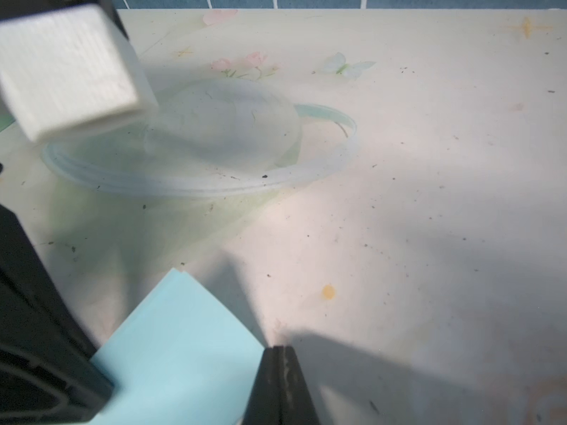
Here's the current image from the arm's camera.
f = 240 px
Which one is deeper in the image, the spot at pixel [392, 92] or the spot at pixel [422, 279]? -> spot at pixel [392, 92]
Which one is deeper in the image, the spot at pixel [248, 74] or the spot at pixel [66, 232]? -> spot at pixel [248, 74]
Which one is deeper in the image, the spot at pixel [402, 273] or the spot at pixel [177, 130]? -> spot at pixel [177, 130]
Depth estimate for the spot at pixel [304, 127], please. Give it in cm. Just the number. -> 18.3
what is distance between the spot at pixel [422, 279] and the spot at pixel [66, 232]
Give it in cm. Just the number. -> 21.6
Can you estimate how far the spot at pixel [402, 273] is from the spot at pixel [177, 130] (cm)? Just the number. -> 19.4
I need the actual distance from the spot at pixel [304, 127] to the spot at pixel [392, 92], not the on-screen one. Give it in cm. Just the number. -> 7.4
